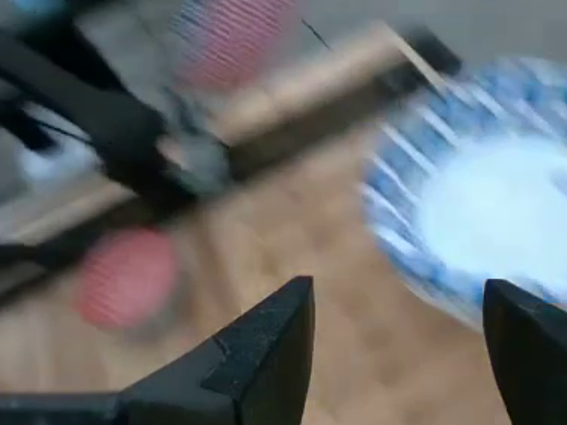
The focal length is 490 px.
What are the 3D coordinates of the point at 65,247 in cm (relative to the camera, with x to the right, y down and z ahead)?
(-27.8, 4.6, 68.1)

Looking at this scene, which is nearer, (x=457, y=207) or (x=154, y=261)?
(x=457, y=207)

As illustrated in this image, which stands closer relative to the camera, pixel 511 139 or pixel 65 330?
pixel 511 139

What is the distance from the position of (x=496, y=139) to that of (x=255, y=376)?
31.5 centimetres

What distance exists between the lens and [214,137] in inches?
28.75

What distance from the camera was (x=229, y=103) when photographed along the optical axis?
2.588 feet

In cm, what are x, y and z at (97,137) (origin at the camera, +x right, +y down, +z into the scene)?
(-19.8, -8.1, 56.5)

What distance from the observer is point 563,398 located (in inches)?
2.62

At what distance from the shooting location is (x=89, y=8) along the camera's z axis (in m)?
0.348

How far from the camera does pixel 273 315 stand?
0.085 metres

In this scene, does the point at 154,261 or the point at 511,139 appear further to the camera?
the point at 154,261

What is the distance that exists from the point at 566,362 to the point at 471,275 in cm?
22.3

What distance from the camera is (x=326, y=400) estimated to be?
1.586 ft

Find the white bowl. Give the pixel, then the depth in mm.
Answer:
(530, 205), 297 mm

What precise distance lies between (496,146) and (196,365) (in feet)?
1.028

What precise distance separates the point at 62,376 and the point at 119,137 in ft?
0.930

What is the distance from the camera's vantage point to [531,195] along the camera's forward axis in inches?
11.83

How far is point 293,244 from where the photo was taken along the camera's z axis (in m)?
0.607
